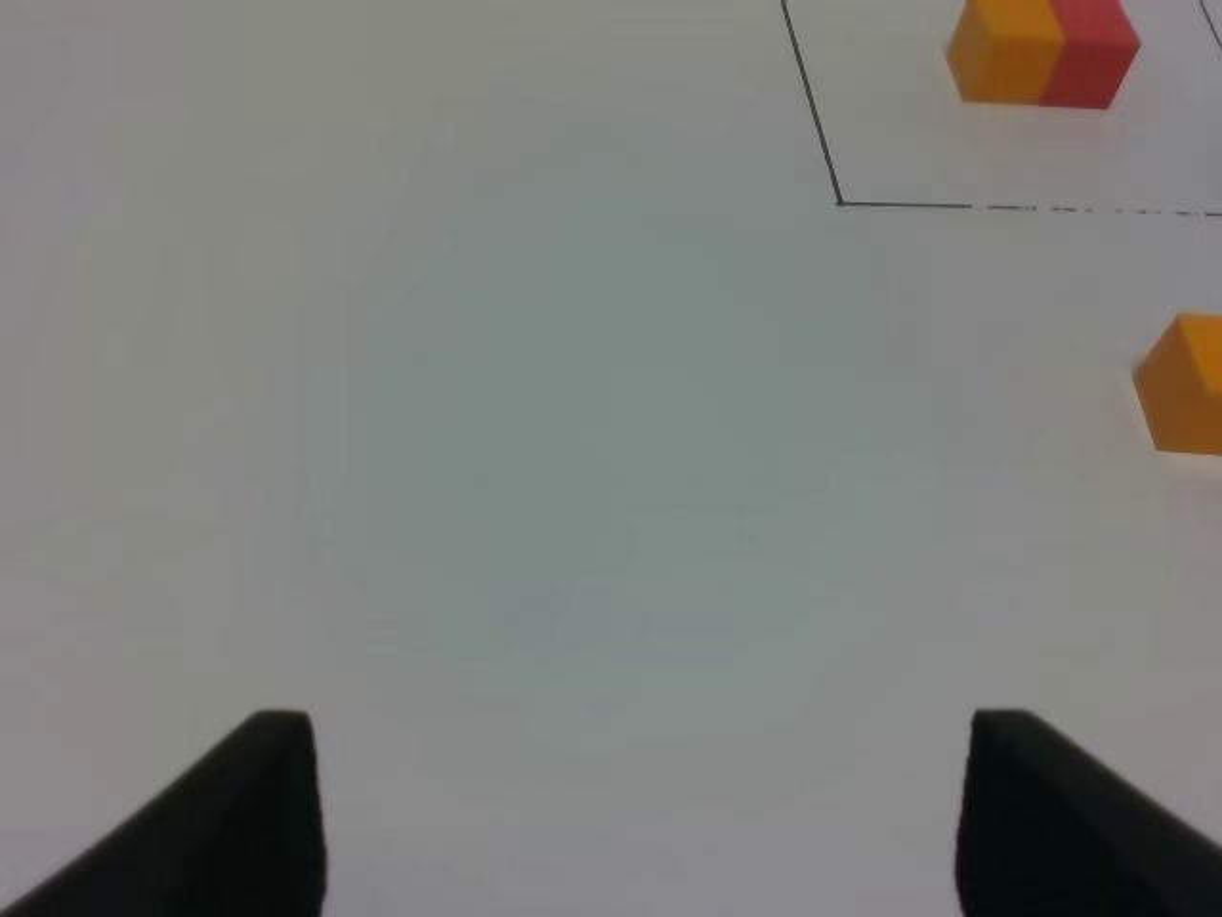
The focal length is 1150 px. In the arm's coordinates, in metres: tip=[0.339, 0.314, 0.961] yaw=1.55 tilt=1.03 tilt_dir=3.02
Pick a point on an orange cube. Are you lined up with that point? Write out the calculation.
Orange cube: pixel (1182, 383)
Where the gripper would land if it went straight down: below the image
Error right in the image ~ 0.251 m
Error up in the image ~ 0.241 m
Image right, in the arm's axes = (cos(yaw), sin(yaw)) = (cos(1.55), sin(1.55)) = (0.021, 1.000)
Image up, in the arm's axes = (-sin(yaw), cos(yaw)) = (-1.000, 0.021)
Move = error right * image right + error up * image up = 0.251 * (0.021, 1.000) + 0.241 * (-1.000, 0.021) = (-0.236, 0.256) m
Goal = tip + move = (0.339, 0.314) + (-0.236, 0.256) = (0.103, 0.570) m
Length of the move = sqrt((-0.236)**2 + 0.256**2) = 0.348 m
Lined up (within 0.02 m)? 0.348 >= 0.02, so no
